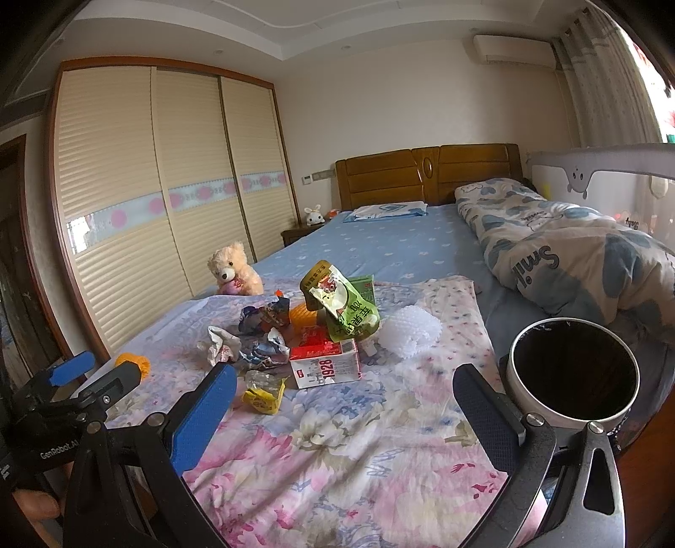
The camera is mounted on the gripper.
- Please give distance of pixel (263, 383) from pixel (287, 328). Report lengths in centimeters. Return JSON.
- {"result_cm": 16.2}
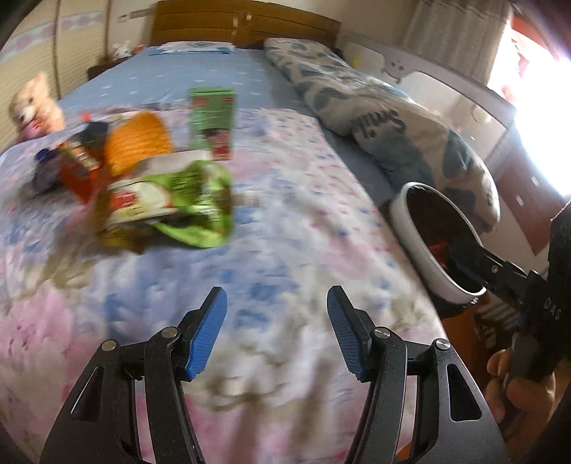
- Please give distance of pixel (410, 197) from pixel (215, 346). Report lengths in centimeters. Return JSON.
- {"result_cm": 32.7}
